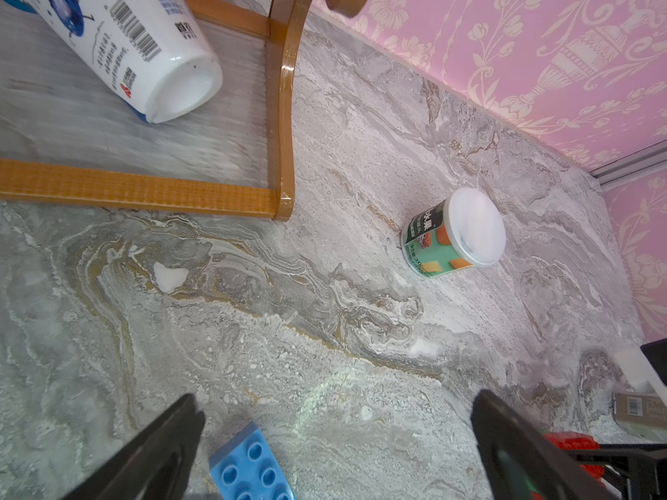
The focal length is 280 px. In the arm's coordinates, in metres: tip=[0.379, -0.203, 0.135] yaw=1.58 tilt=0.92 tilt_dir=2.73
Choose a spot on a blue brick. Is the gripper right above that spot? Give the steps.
Blue brick: pixel (245, 469)
Going straight down, the gripper lands at: (255, 378)
Error right in the picture ≈ -0.005 m
Error up in the picture ≈ -0.045 m
Picture right, in the arm's axes = (cos(yaw), sin(yaw)) = (cos(1.58), sin(1.58)) = (-0.009, 1.000)
Picture up, in the arm's axes = (-sin(yaw), cos(yaw)) = (-1.000, -0.009)
Move = error right × picture right + error up × picture up = -0.005 × (-0.009, 1.000) + (-0.045) × (-1.000, -0.009) = (0.045, -0.005) m
Target = tip + move = (0.379, -0.203) + (0.045, -0.005) = (0.424, -0.208) m
Distance to move = √(0.045² + (-0.005)²) = 0.045 m
Lined up (within 0.02 m)? 0.045 ≥ 0.02, so no
